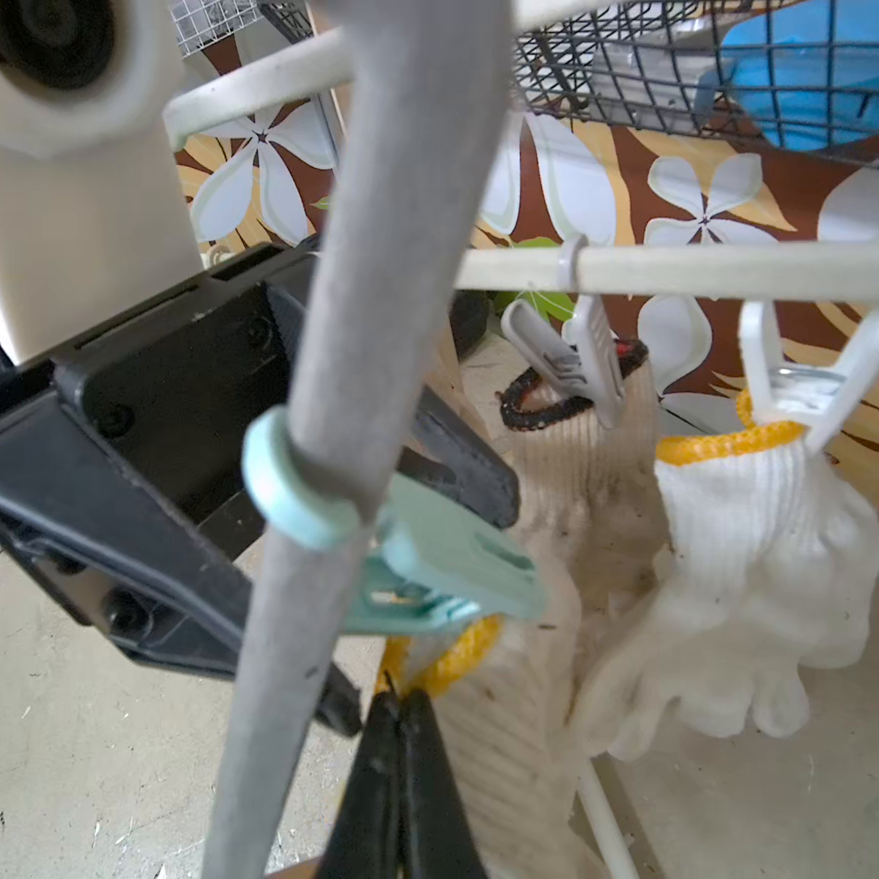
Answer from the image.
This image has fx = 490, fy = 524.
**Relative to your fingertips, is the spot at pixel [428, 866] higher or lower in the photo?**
Lower

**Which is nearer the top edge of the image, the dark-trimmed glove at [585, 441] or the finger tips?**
The dark-trimmed glove at [585, 441]

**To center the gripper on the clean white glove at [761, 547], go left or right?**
Right

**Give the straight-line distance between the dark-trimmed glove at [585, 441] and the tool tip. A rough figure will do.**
11 centimeters

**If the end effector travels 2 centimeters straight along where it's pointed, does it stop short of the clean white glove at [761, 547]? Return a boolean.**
True

